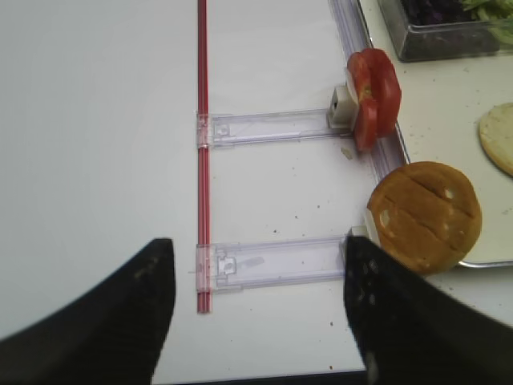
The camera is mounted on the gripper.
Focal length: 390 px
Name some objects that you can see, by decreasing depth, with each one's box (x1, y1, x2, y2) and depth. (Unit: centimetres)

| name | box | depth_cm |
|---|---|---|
| clear plastic container | [378, 0, 513, 62] | 40.7 |
| white tray | [360, 0, 513, 267] | 40.2 |
| red tomato slice | [347, 52, 372, 101] | 35.4 |
| red tomato slice | [354, 98, 378, 152] | 33.3 |
| red tomato slice | [362, 48, 402, 137] | 32.9 |
| red strip | [197, 0, 212, 314] | 31.4 |
| beige round patty | [367, 162, 482, 275] | 28.8 |

